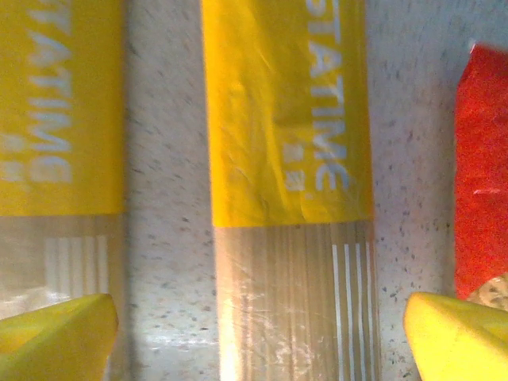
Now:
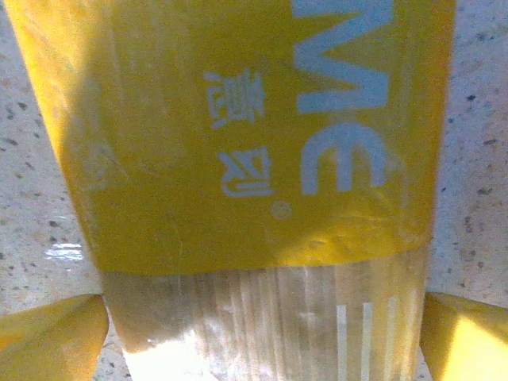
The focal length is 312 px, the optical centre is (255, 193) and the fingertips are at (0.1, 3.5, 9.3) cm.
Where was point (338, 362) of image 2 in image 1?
[334, 278]
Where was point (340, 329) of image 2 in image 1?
[334, 258]
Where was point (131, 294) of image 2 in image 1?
[236, 238]
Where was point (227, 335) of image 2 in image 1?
[280, 262]
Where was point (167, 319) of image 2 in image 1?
[252, 252]
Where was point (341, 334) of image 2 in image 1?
[335, 261]
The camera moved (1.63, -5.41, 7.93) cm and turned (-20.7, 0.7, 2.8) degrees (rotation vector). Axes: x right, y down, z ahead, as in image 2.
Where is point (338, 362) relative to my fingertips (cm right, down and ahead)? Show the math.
Same point in image 1: (334, 278)
Lens distortion: small
With the camera's turn undone = (334, 278) rotated by (20.7, -0.7, -2.8) degrees = (329, 159)
Shift in y = 159 - 362 = -203 px
Pixels from centre = 159 - 193 = -34 px
Depth = (focal length * move down - pixels from centre * move ahead) / shift = (312 * (-5.41) - (-34) * 7.93) / (-203) = (-1687.92 - (-269.62)) / (-203) = -1418.3 / (-203) = 7.0 cm
Right of the camera = (x - centre x) * depth / focal length = (338 - 255) * 7.0 / 312 = 1.9 cm
Down from the camera = (y - centre y) * depth / focal length = (362 - 193) * 7.0 / 312 = 3.8 cm
From the fingertips = (right, down, depth) - fingertips = (1.9, 3.8, 7.0) - (0.1, 3.5, 9.3) = (1.8, 0.3, -2.3) cm
Between the fingers? yes
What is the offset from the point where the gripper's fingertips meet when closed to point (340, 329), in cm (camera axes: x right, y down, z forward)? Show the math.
Same point in image 1: (334, 258)
Lens distortion: small
With the camera's turn undone = (334, 258) rotated by (20.7, -0.7, -2.8) degrees = (330, 140)
Shift in y = 140 - 329 = -189 px
Pixels from centre = 140 - 193 = -53 px
Depth = (focal length * move down - pixels from centre * move ahead) / shift = (312 * (-5.41) - (-53) * 7.93) / (-189) = (-1687.92 - (-420.29)) / (-189) = -1267.63 / (-189) = 6.7 cm
Right of the camera = (x - centre x) * depth / focal length = (340 - 255) * 6.7 / 312 = 1.8 cm
Down from the camera = (y - centre y) * depth / focal length = (329 - 193) * 6.7 / 312 = 2.9 cm
From the fingertips = (right, down, depth) - fingertips = (1.8, 2.9, 6.7) - (0.1, 3.5, 9.3) = (1.7, -0.6, -2.6) cm
Between the fingers? maybe
